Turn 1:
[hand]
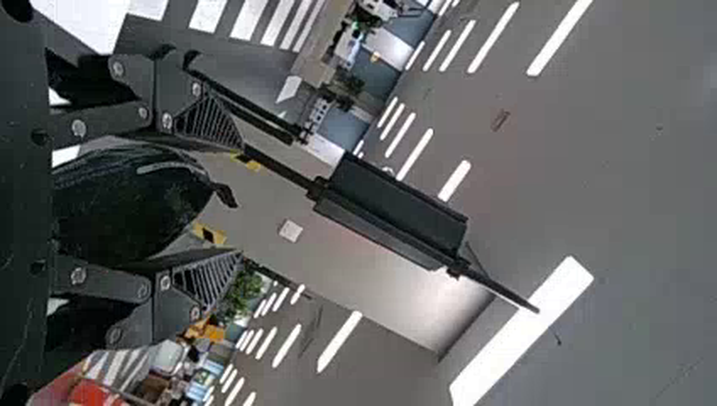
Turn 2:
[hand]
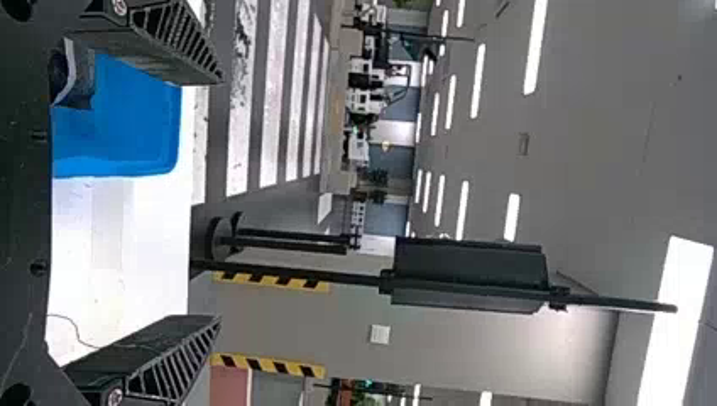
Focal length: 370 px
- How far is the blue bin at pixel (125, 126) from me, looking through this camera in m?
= 0.37
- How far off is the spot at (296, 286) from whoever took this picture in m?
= 2.34
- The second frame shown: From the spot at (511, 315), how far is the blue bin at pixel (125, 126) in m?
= 2.40
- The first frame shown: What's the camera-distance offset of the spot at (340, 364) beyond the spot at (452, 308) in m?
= 1.97
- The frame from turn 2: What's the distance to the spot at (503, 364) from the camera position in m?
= 2.31
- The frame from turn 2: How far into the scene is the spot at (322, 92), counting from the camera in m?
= 5.73
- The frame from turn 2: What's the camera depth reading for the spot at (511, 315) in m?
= 2.29
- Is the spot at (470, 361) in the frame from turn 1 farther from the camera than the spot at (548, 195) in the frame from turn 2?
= no
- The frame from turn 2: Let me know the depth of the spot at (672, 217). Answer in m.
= 2.01
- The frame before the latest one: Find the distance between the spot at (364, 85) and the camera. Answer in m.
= 10.94
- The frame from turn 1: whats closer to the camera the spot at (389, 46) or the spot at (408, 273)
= spot at (408, 273)
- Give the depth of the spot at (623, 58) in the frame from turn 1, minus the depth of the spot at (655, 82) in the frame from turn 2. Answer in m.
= 0.47
